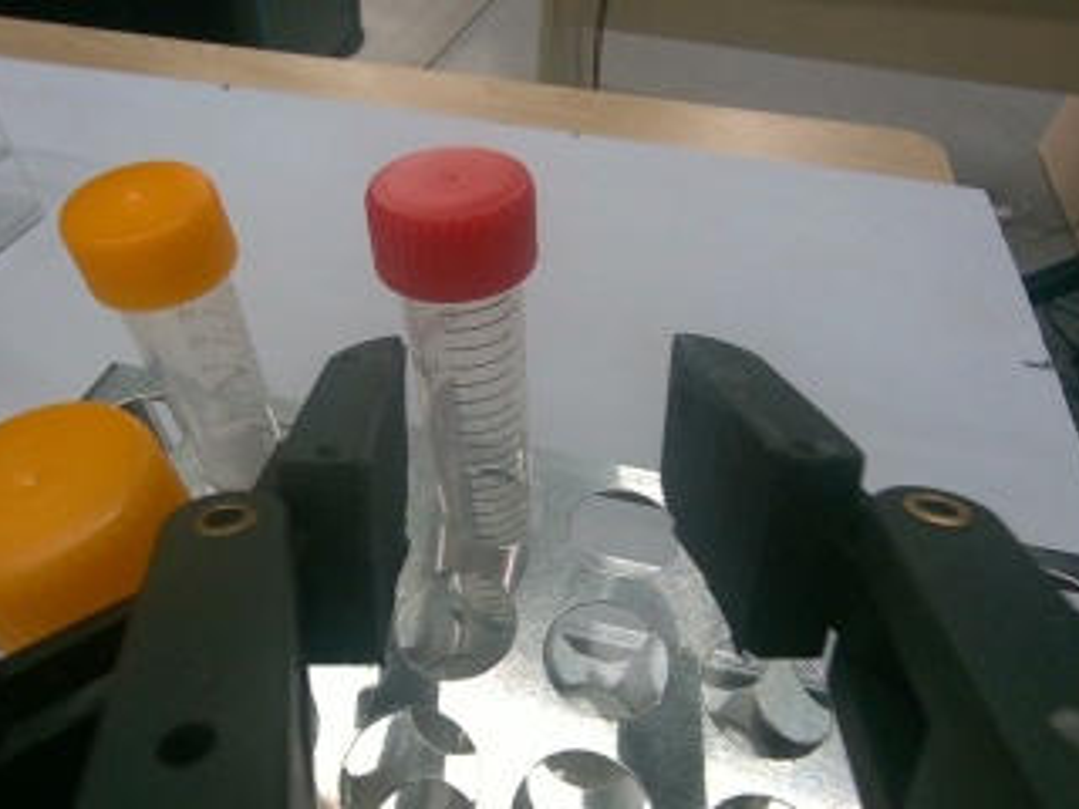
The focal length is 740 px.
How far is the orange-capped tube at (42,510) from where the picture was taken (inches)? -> 2.3in.
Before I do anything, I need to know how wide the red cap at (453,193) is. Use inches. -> 0.8in.
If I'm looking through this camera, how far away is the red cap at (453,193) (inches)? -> 3.4in.
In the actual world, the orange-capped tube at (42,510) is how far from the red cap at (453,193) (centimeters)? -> 5.4cm.
